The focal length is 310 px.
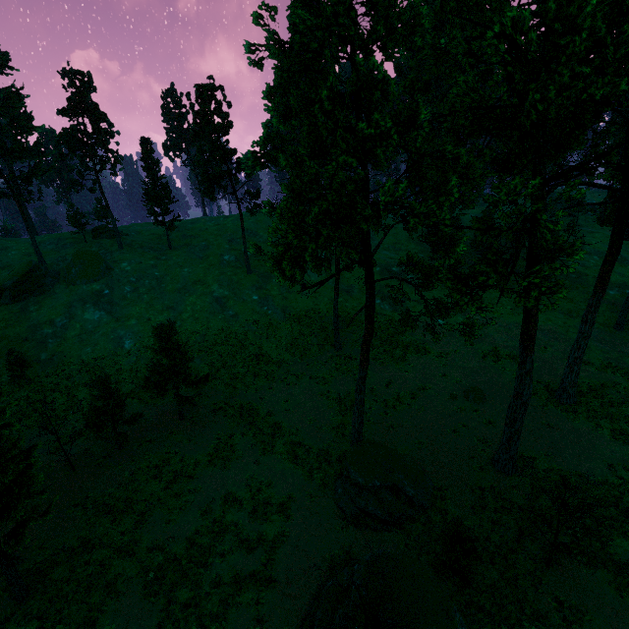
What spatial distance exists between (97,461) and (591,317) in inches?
1419

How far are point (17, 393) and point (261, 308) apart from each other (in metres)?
25.3

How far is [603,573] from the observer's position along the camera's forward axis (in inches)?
584

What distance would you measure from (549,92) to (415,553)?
20982 millimetres

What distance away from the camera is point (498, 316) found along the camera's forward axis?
3788 cm

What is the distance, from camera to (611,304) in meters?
38.6

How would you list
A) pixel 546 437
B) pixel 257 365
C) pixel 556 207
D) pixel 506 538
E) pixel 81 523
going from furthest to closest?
1. pixel 556 207
2. pixel 257 365
3. pixel 546 437
4. pixel 81 523
5. pixel 506 538

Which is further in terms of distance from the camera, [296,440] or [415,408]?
[415,408]

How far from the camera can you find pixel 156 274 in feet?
149

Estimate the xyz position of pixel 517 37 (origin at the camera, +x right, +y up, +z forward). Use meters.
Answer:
(5.98, 8.16, 9.27)

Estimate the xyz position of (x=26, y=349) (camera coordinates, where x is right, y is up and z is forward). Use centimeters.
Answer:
(-3001, -363, 3272)

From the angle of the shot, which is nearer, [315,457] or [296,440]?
[315,457]

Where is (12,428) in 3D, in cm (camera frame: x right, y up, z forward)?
(-1216, -461, 1266)

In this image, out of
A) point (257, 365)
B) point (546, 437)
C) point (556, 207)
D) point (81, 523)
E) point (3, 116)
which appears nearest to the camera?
point (81, 523)

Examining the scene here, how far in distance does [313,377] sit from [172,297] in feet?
77.2

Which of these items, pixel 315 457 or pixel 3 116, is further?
pixel 3 116

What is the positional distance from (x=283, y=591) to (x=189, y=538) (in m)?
5.89

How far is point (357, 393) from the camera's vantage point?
20.4m

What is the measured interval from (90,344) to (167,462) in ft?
66.3

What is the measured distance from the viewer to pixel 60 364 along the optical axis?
1244 inches

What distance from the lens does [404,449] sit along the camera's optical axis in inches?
906

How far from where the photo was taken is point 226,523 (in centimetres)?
1825

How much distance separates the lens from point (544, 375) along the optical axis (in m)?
27.9
